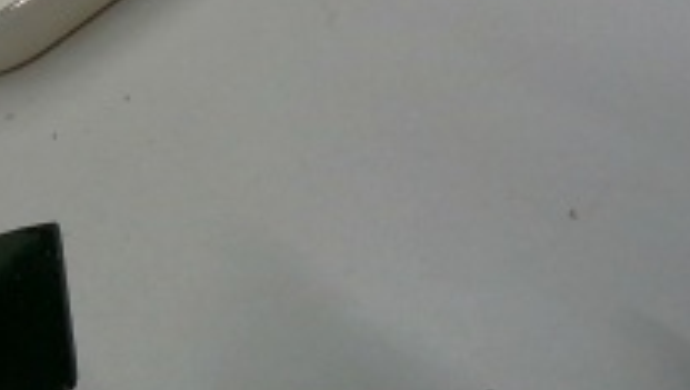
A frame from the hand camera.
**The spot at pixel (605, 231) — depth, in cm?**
The depth is 12.7 cm.

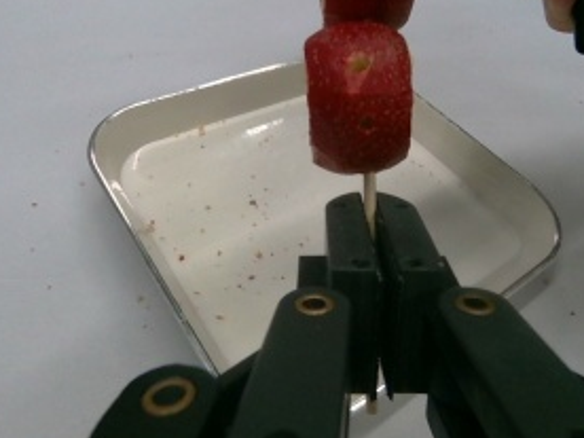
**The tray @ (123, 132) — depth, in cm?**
The depth is 19.5 cm.

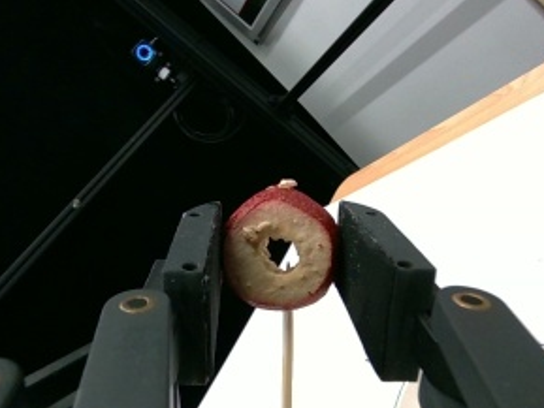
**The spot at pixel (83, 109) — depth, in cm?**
The depth is 134.7 cm.

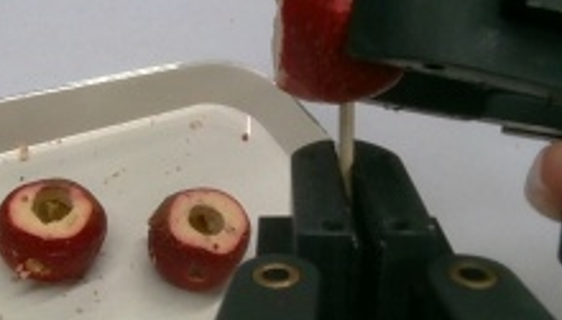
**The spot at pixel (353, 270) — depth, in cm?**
The depth is 7.6 cm.

